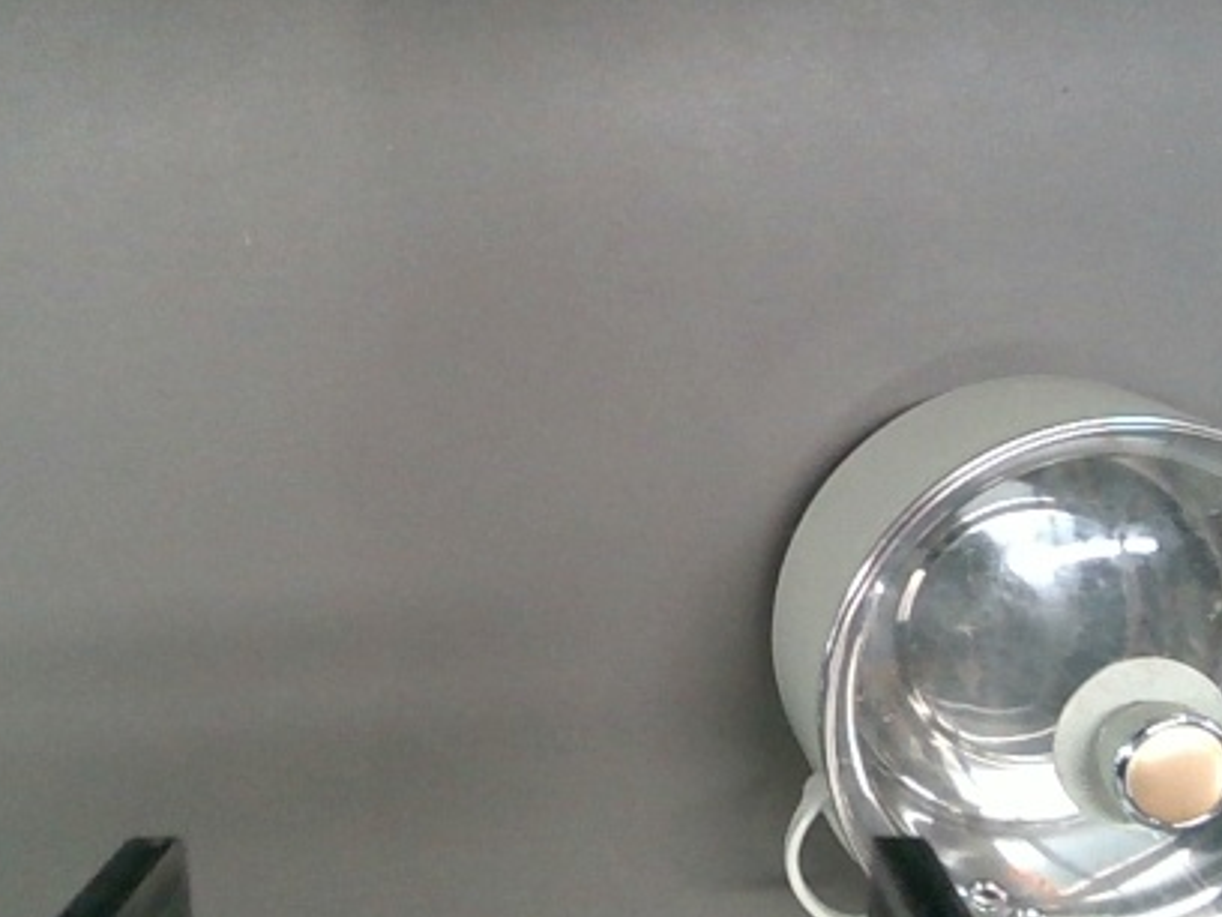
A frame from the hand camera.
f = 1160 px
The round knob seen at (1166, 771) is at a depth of 42.0 cm.
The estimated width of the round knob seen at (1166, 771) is 4.1 cm.
